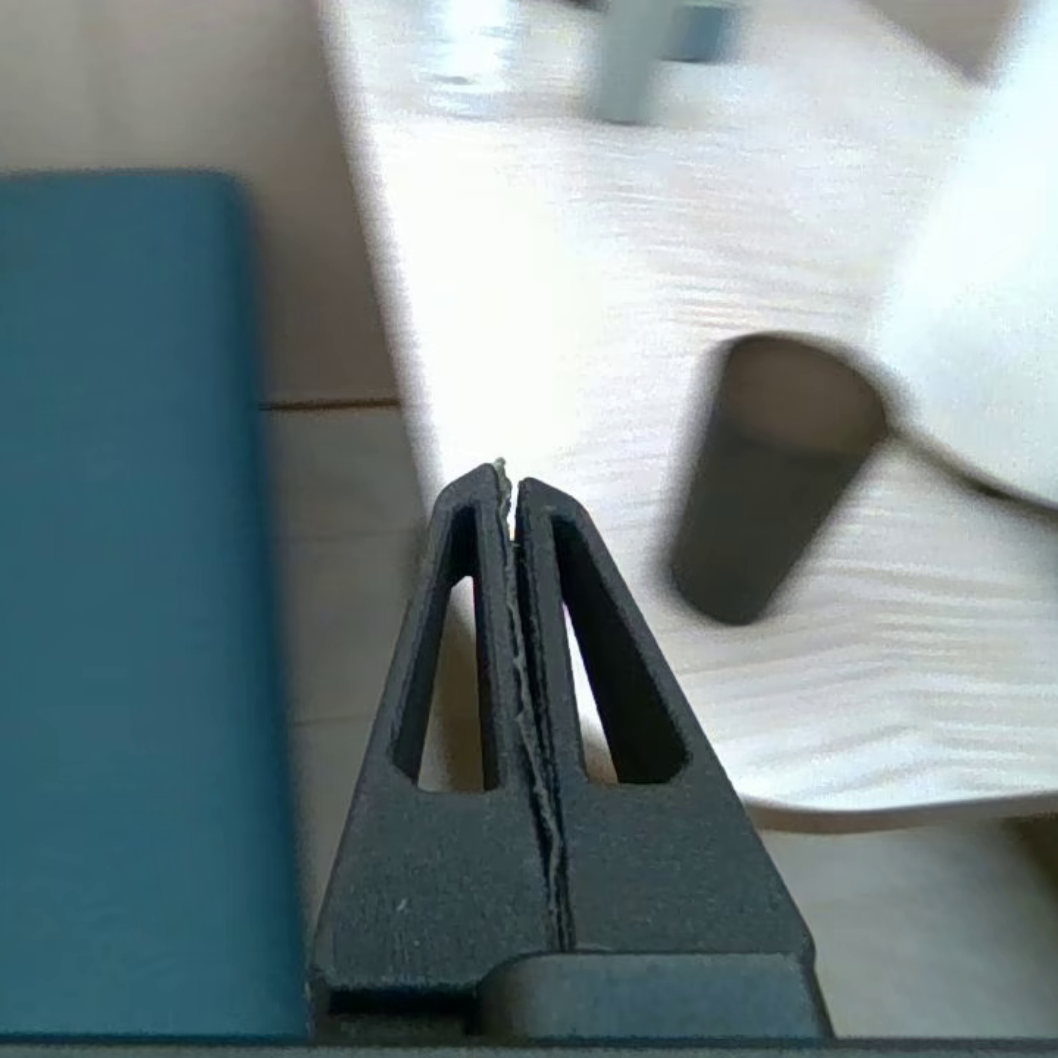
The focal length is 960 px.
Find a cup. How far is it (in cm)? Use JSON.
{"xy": [764, 473], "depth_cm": 37.3}
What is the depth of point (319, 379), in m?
1.844
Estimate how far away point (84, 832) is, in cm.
67.9
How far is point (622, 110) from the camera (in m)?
0.849
